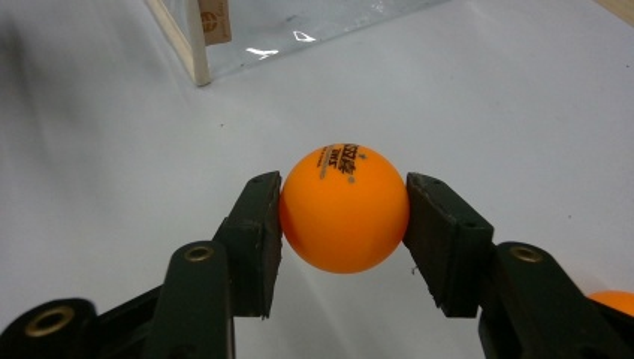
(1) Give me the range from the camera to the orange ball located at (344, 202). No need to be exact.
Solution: 7 cm
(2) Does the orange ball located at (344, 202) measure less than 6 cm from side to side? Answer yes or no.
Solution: yes
